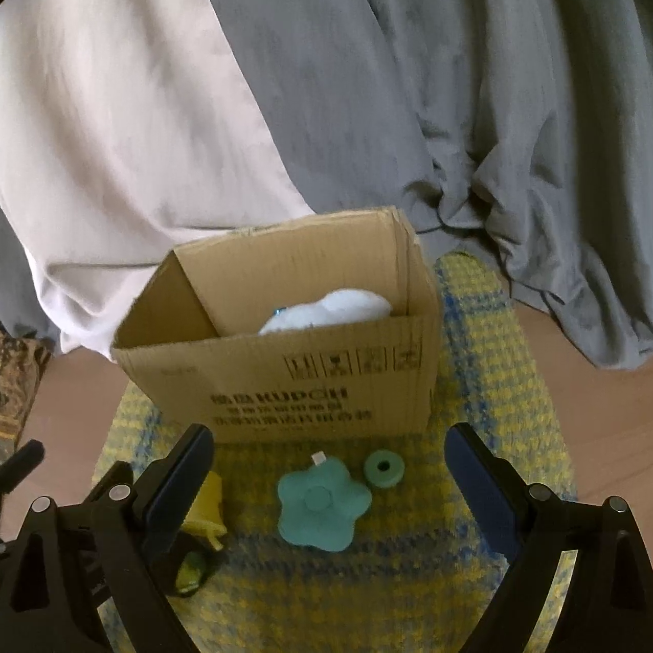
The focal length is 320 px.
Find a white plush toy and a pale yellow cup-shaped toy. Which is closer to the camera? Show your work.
White plush toy: pixel (328, 309), depth ≈ 23.3 cm
Pale yellow cup-shaped toy: pixel (205, 511), depth ≈ 20.1 cm
Depths: 20.1 < 23.3
Answer: pale yellow cup-shaped toy
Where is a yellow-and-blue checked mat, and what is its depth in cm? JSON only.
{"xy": [492, 387], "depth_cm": 26.3}
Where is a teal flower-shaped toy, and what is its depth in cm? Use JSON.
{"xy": [321, 505], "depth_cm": 19.9}
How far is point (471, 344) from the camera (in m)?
0.303
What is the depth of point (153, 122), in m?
0.243
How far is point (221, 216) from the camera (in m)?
0.360
